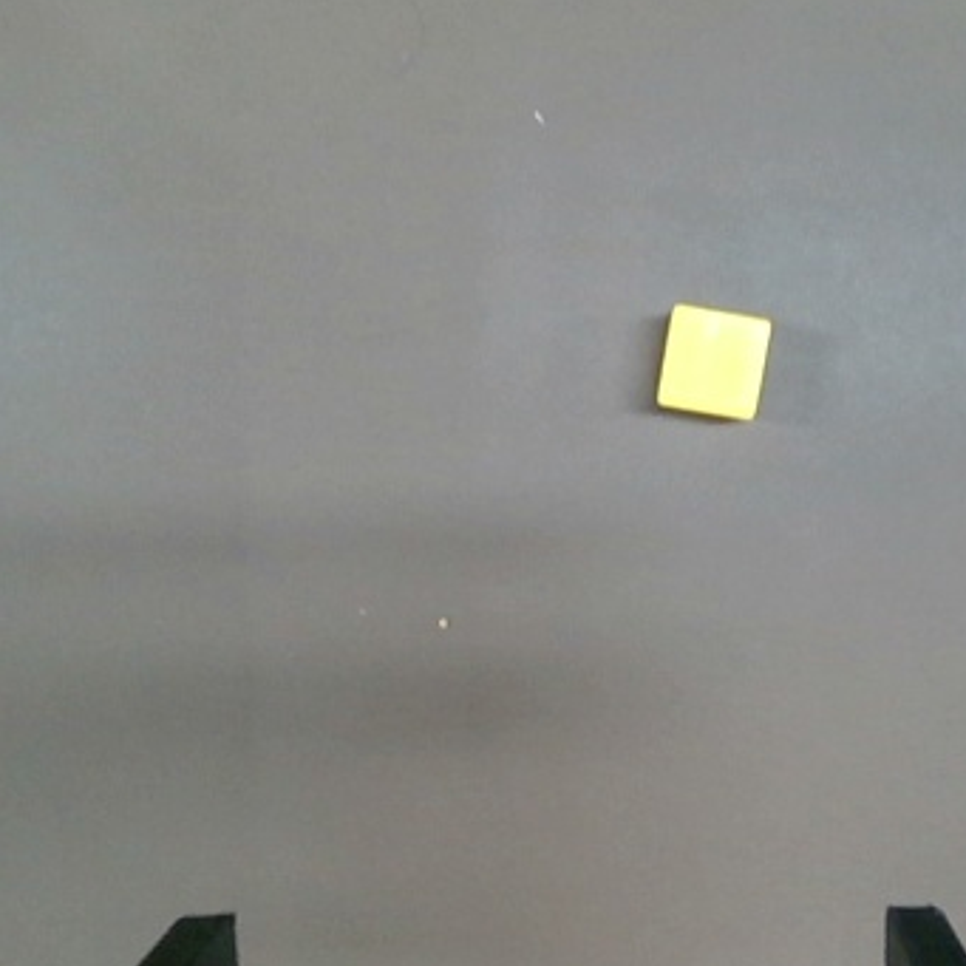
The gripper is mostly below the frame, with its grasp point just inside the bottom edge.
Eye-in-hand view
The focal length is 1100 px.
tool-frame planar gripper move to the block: 5.3 cm right / 9.8 cm up.
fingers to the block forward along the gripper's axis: 38.9 cm.
